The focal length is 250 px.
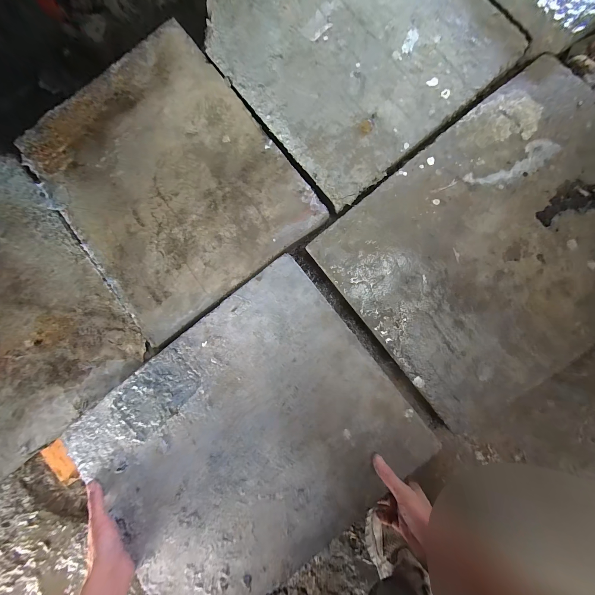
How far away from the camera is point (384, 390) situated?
0.400 meters

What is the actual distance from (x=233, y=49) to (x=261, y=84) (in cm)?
7.9

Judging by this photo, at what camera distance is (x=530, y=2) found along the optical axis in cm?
39.2

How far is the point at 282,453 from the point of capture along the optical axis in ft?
1.298

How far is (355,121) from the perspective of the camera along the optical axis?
43.6 cm

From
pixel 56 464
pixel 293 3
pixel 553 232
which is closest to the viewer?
pixel 553 232

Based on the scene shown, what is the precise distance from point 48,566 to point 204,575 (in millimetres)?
366

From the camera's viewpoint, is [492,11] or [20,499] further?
[20,499]

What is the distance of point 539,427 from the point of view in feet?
1.386

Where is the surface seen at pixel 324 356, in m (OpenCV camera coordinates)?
(0.043, 0.095, 0.411)

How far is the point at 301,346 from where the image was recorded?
41.7 centimetres

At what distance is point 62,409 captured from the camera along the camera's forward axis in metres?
0.446

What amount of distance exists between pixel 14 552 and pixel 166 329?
20.98 inches

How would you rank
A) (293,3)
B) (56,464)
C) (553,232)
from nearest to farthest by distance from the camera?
1. (553,232)
2. (293,3)
3. (56,464)

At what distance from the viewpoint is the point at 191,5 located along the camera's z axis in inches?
22.74

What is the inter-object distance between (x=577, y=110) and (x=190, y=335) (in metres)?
0.710

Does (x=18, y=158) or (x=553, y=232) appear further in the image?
(x=18, y=158)

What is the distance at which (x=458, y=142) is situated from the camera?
416 mm

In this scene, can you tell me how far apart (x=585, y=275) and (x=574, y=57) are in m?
0.356

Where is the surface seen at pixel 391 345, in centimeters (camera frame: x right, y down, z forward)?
(15.2, 7.8, 41.2)

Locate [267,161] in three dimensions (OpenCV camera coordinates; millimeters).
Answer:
(-53, -239, 448)

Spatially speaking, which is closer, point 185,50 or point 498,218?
point 498,218

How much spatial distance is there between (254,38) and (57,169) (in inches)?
16.86
